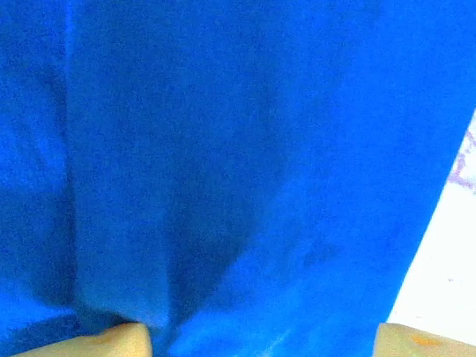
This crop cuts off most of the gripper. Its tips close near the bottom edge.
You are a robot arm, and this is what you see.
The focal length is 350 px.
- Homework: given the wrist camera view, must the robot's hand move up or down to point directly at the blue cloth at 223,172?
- Up.
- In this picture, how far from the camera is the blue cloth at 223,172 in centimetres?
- 8.7 cm.
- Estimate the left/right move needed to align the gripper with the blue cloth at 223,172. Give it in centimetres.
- Left 1.0 cm.
